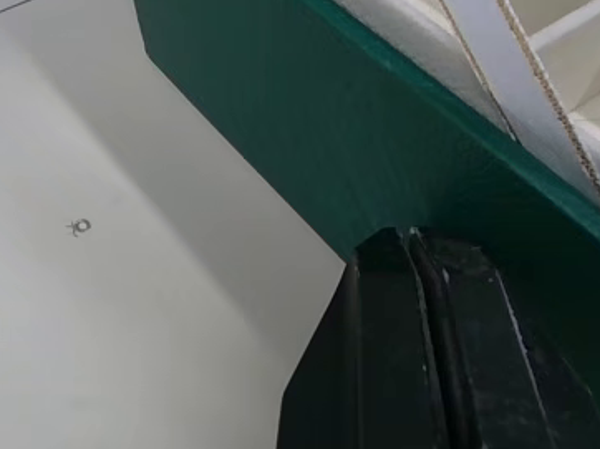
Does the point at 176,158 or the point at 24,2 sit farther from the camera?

the point at 24,2

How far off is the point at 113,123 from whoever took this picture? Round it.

6 inches

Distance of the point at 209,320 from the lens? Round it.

5 inches

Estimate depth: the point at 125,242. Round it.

6 inches

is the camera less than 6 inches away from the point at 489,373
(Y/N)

Y

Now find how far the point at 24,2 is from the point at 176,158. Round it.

3 inches

